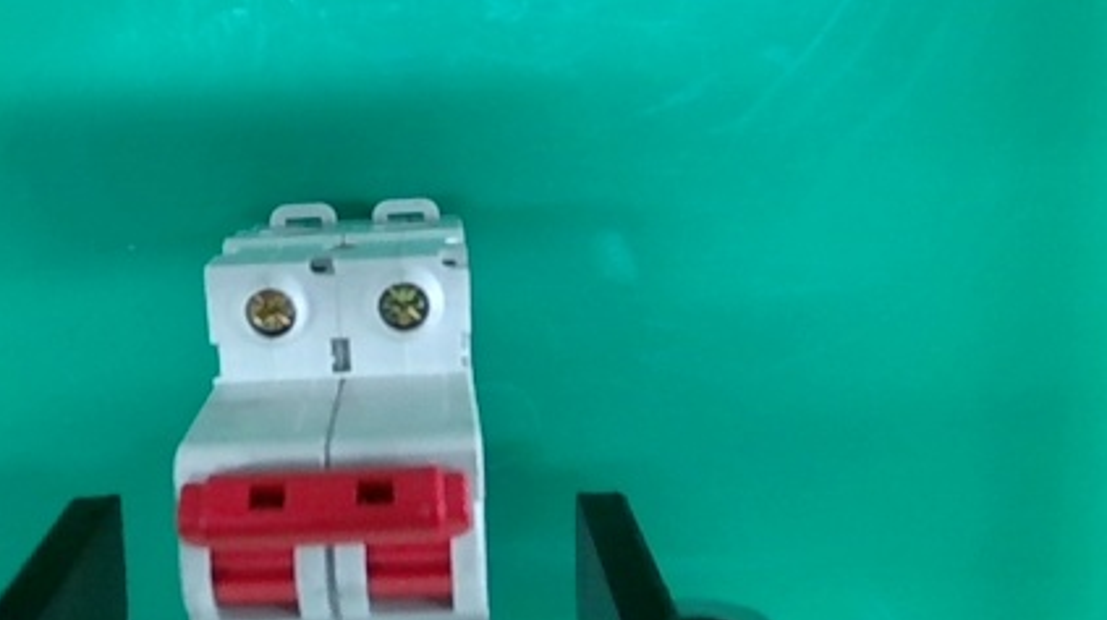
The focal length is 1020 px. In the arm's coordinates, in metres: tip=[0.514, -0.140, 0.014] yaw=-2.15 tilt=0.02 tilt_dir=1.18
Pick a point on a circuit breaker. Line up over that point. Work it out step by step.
Circuit breaker: pixel (331, 542)
Spot straight below the gripper: (348, 532)
Gap right in the image ≈ 0.002 m
Gap up in the image ≈ 0.021 m
Image right, in the arm's axes = (cos(yaw), sin(yaw)) = (cos(-2.15), sin(-2.15)) = (-0.547, -0.837)
Image up, in the arm's axes = (-sin(yaw), cos(yaw)) = (0.837, -0.547)
Move = gap right · image right + gap up · image up = 0.002 · (-0.547, -0.837) + 0.021 · (0.837, -0.547) = (0.016, -0.013) m
Goal = tip + move = (0.514, -0.140) + (0.016, -0.013) = (0.530, -0.153) m
Distance to move = √(0.016² + (-0.013)²) = 0.021 m
Already lined up (within 0.02 m)? 0.021 ≥ 0.02, so no
